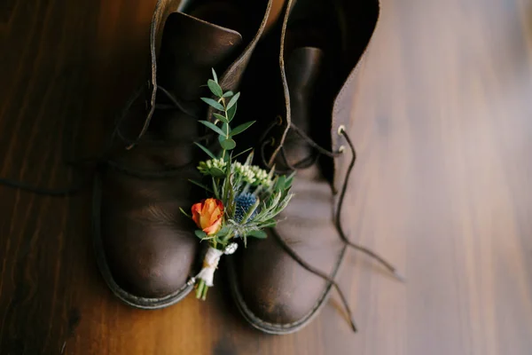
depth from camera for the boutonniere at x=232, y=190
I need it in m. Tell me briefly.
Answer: Along the camera's viewing axis, the boutonniere at x=232, y=190 is 0.662 metres out.
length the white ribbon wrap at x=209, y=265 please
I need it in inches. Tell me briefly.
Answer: Physically, the white ribbon wrap at x=209, y=265 is about 1.3 inches in length.
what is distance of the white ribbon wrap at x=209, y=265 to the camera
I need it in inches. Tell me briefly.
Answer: The white ribbon wrap at x=209, y=265 sits 27.8 inches from the camera.
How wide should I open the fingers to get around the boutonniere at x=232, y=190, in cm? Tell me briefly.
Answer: The real width of the boutonniere at x=232, y=190 is roughly 9.0 centimetres.
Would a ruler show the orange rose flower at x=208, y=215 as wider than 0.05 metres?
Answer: No
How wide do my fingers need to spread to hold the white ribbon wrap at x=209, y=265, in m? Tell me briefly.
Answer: The true width of the white ribbon wrap at x=209, y=265 is 0.012 metres.
